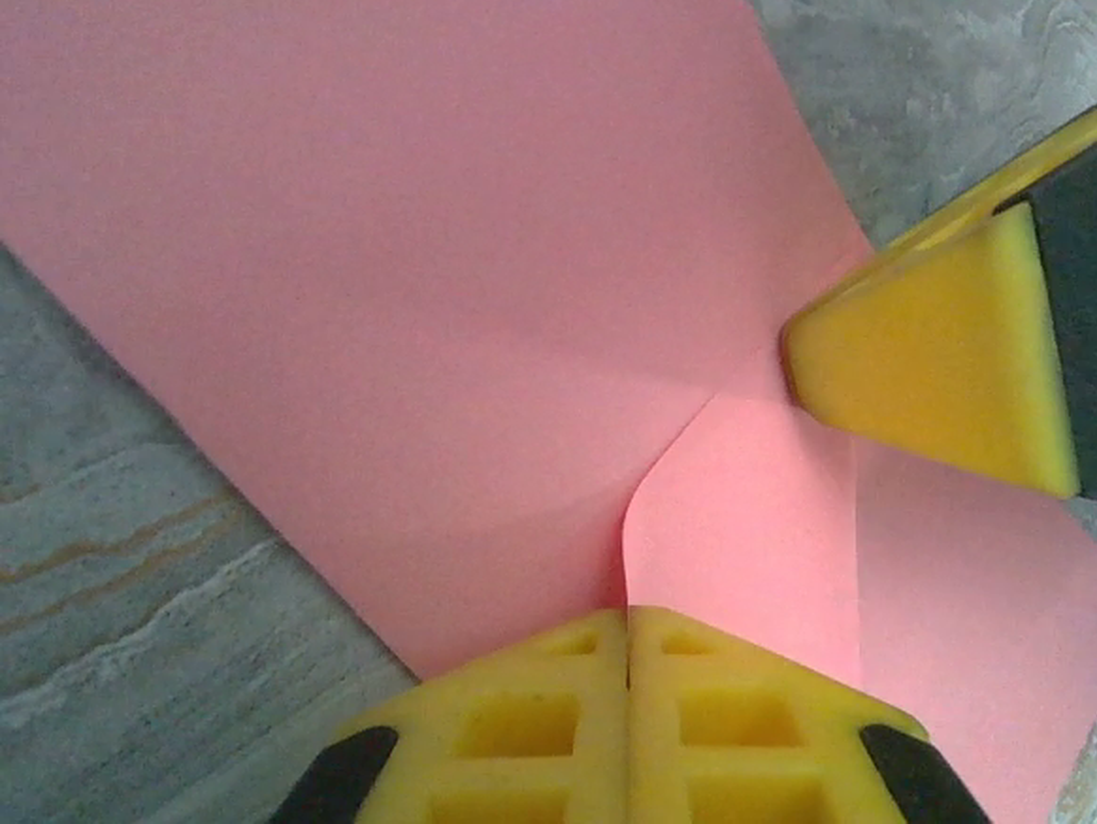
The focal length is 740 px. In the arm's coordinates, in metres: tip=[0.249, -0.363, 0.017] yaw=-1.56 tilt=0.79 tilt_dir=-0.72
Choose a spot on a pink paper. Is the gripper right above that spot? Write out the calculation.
Pink paper: at (415, 242)
Where the gripper would land: (609, 645)
Offset right in the picture ≈ -0.027 m
Offset up in the picture ≈ 0.048 m
Picture right, in the arm's axes = (cos(yaw), sin(yaw)) = (cos(-1.56), sin(-1.56)) = (0.011, -1.000)
Picture up, in the arm's axes = (-sin(yaw), cos(yaw)) = (1.000, 0.011)
Move = offset right · picture right + offset up · picture up = -0.027 · (0.011, -1.000) + 0.048 · (1.000, 0.011) = (0.048, 0.028) m
Goal = tip + move = (0.249, -0.363) + (0.048, 0.028) = (0.297, -0.335) m
Distance to move = √(0.048² + 0.028²) = 0.056 m
Lined up (within 0.02 m)? 0.056 ≥ 0.02, so no
